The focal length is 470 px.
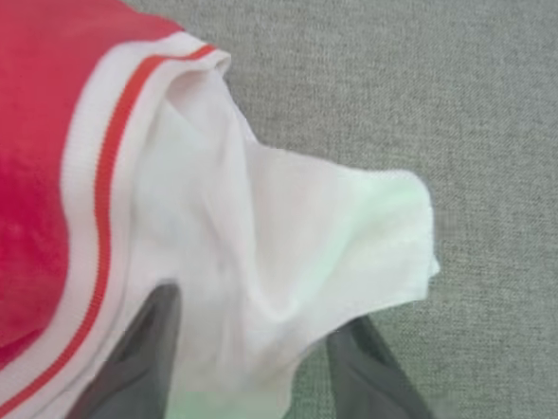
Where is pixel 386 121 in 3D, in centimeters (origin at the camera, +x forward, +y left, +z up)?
(15.4, -3.4, 2.8)

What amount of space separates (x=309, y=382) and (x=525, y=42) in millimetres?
148

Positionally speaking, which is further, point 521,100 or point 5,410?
point 521,100

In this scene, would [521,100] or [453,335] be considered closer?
[453,335]

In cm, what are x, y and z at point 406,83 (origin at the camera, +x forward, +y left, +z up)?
(16.1, -4.2, 4.2)

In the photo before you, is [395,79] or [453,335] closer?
[453,335]

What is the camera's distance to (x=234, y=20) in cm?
15.3

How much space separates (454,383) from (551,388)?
3.1cm

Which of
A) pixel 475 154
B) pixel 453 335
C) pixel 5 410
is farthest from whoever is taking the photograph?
pixel 475 154

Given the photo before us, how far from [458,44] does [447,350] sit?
0.107 meters

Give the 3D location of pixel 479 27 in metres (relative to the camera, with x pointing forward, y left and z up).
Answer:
(0.178, -0.074, 0.067)

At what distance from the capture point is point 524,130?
0.167 metres

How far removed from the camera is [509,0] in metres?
0.187

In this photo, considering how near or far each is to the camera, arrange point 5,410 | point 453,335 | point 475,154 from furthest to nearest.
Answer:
point 475,154, point 453,335, point 5,410

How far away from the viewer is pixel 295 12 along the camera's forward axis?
160 mm

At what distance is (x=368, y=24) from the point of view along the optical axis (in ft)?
0.543

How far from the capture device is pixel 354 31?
0.534 feet

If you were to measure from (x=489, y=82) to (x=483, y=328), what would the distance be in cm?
8.5

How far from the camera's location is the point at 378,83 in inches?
6.21

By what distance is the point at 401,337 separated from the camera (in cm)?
13.4

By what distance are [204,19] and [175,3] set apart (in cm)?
1.1

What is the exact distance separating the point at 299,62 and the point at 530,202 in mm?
88

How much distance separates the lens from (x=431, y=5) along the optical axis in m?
0.176
